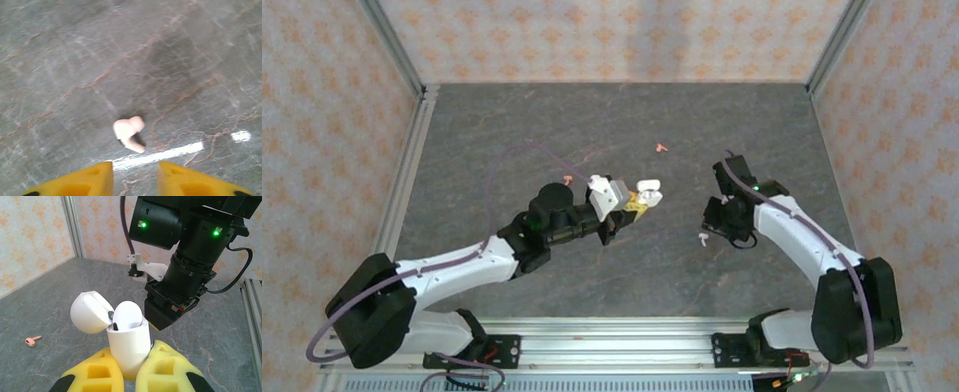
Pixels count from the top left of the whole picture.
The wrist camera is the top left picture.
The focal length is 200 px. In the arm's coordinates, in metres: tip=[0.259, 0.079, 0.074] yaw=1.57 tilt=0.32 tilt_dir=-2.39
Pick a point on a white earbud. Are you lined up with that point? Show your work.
White earbud: at (130, 132)
Where the gripper would land: (152, 124)
Error right in the image ~ -0.015 m
Error up in the image ~ -0.003 m
Image right, in the arm's axes = (cos(yaw), sin(yaw)) = (cos(1.57), sin(1.57)) = (0.001, 1.000)
Image up, in the arm's axes = (-sin(yaw), cos(yaw)) = (-1.000, 0.001)
Move = error right * image right + error up * image up = -0.015 * (0.001, 1.000) + (-0.003) * (-1.000, 0.001) = (0.003, -0.015) m
New position = tip + move = (0.259, 0.079) + (0.003, -0.015) = (0.262, 0.064) m
Length of the move = sqrt(0.003**2 + (-0.015)**2) = 0.015 m
Lined up (within 0.02 m)? 0.015 < 0.02, so yes
